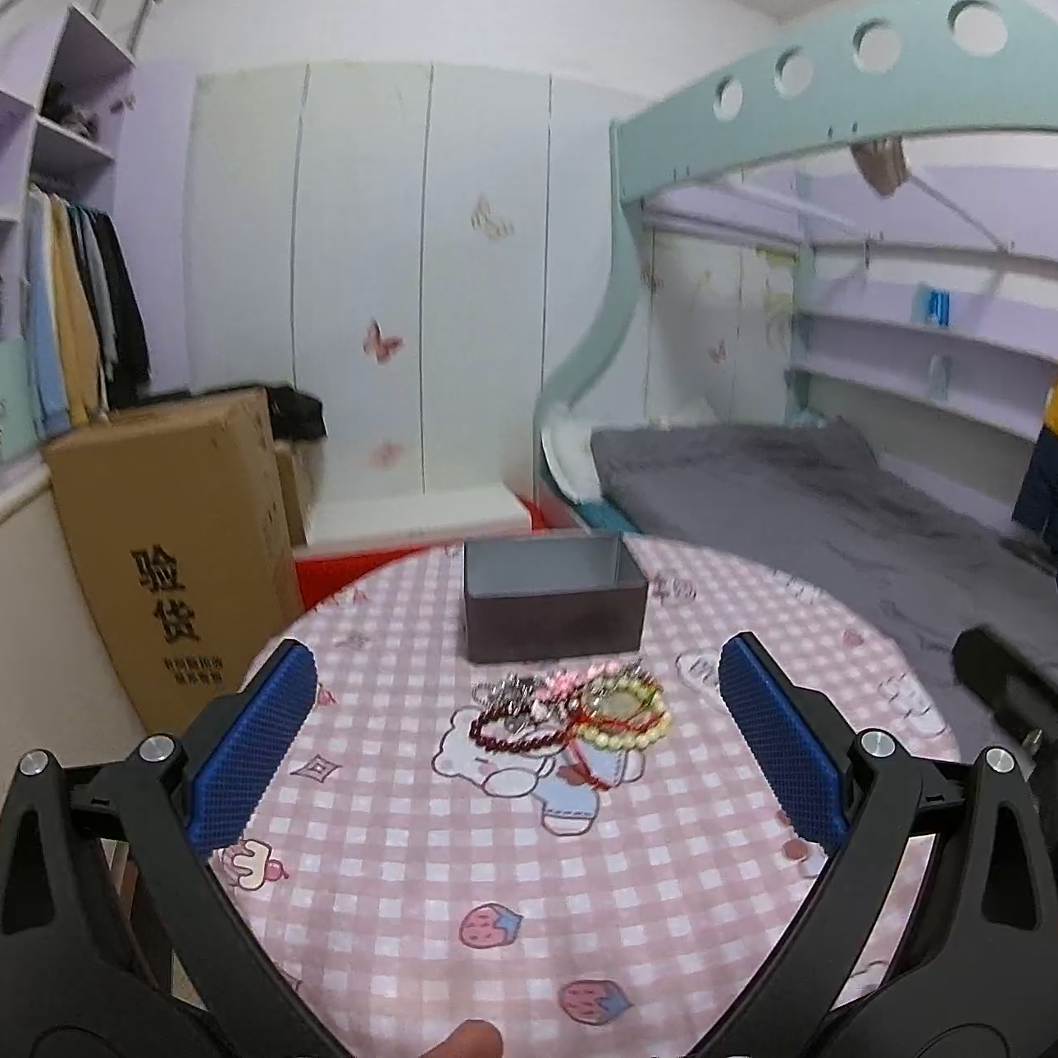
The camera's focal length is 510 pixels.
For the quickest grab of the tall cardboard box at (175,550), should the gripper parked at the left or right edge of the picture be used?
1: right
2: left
2: left
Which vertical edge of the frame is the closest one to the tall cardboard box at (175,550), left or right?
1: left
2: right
1: left
